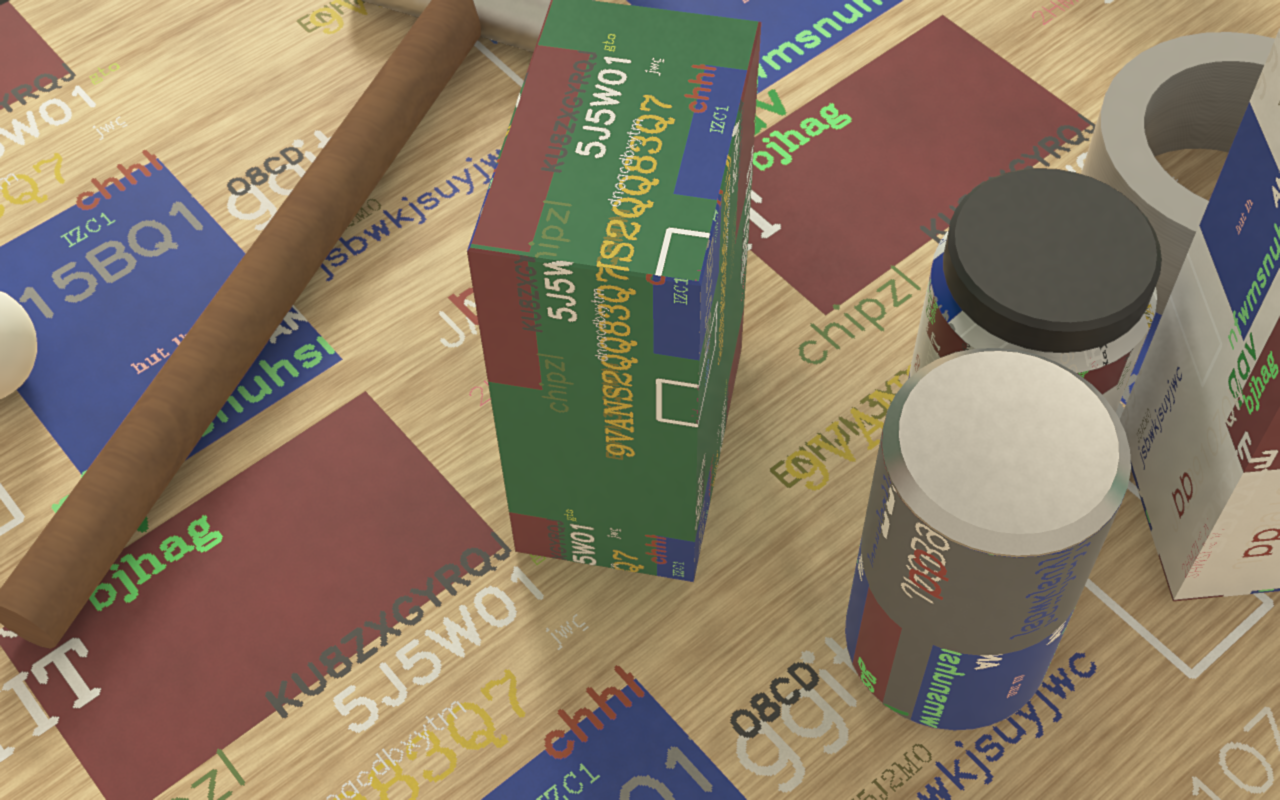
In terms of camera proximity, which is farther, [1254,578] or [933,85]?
[933,85]

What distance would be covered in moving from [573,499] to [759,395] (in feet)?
0.338

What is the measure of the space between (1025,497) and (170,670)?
28.3cm

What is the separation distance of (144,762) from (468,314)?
7.84 inches

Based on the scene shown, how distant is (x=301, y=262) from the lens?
1.989 feet

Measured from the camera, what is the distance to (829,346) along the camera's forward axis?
605 millimetres

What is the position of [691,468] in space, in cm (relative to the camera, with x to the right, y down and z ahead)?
(1.5, 2.1, 49.1)

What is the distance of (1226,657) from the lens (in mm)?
532

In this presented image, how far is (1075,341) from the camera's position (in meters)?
0.494

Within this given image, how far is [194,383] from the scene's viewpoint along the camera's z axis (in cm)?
57.1

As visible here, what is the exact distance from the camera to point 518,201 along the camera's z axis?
43.3 centimetres

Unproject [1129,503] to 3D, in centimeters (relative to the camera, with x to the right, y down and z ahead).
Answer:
(16.9, 3.6, 56.5)

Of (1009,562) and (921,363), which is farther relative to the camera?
(921,363)

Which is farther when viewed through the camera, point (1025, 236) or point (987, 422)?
point (1025, 236)

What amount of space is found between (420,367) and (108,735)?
16.9 cm

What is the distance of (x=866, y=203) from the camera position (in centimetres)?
64.4

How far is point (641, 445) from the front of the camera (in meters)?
0.486
